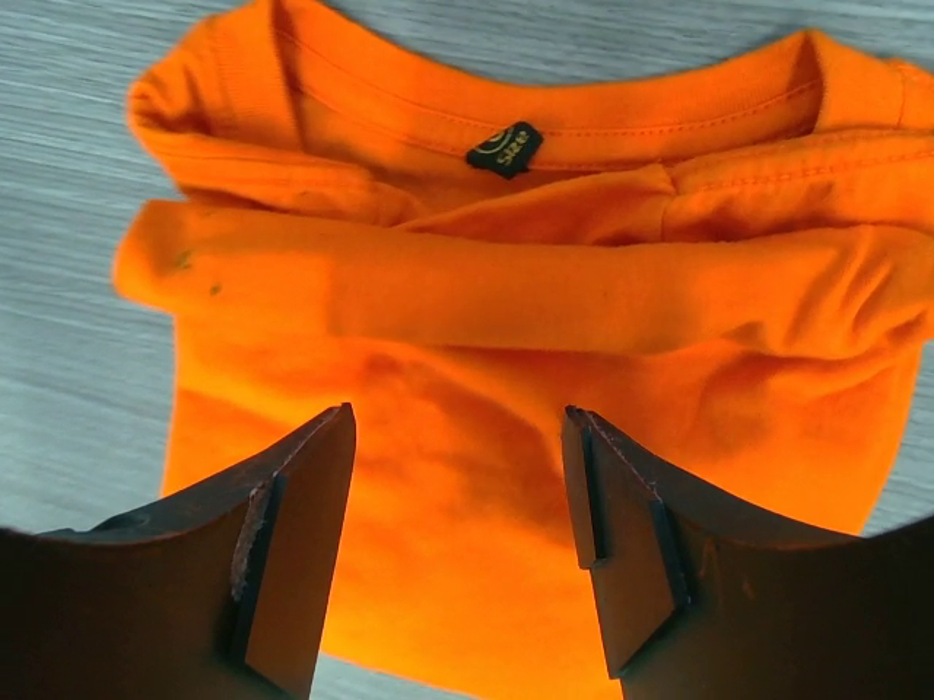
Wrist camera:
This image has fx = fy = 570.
Prompt: L/R offset to the orange cloth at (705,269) from the tips?
Options: 5cm left | 5cm right
Response: 5cm right

